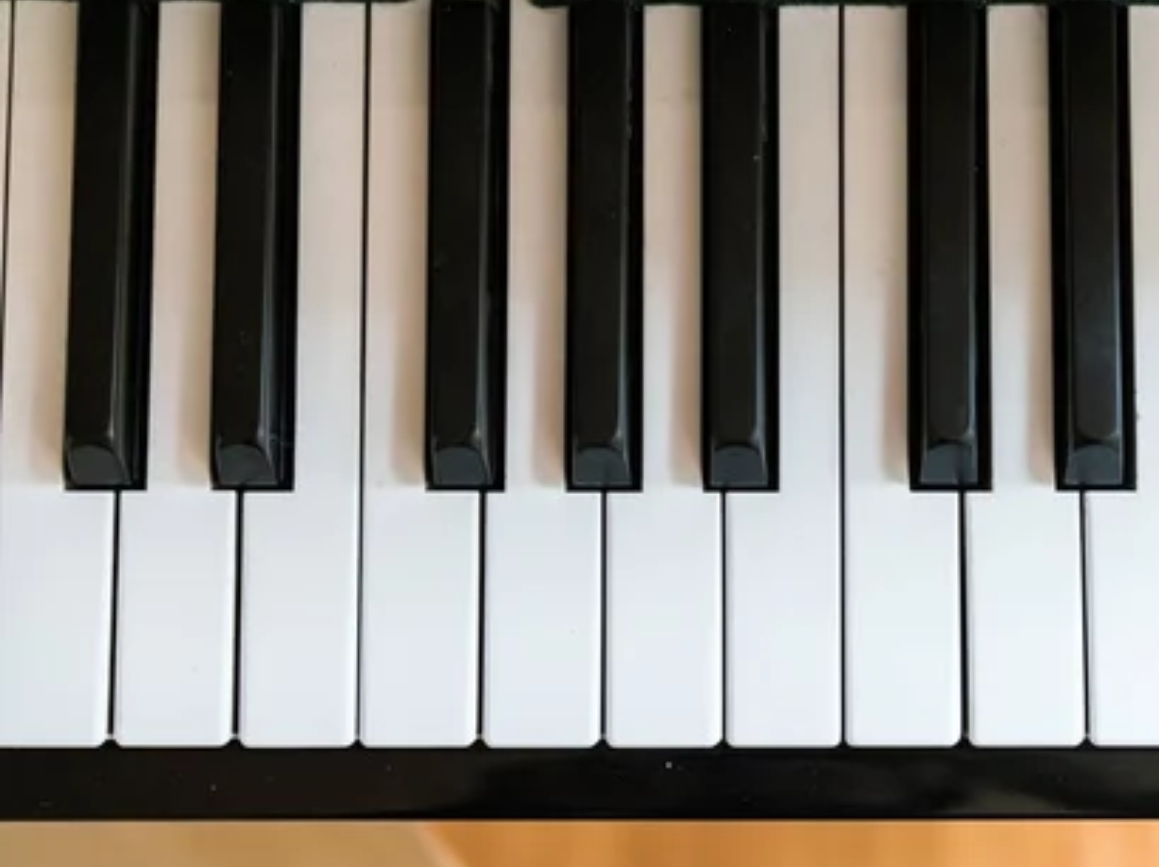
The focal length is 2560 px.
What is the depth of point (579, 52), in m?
0.49
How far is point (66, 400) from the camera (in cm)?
48.8
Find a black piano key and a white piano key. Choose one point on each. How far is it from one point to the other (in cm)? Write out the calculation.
Black piano key: pixel (466, 242), depth ≈ 49.1 cm
White piano key: pixel (395, 434), depth ≈ 49.5 cm
Offset across the image ≈ 4.0 cm
Depth offset = 49.5 − 49.1 = 0.4 cm
Total distance = √(offset across the image² + depth offset²) = √(4.0² + 0.4²) = 4.0 cm
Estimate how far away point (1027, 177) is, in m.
0.50
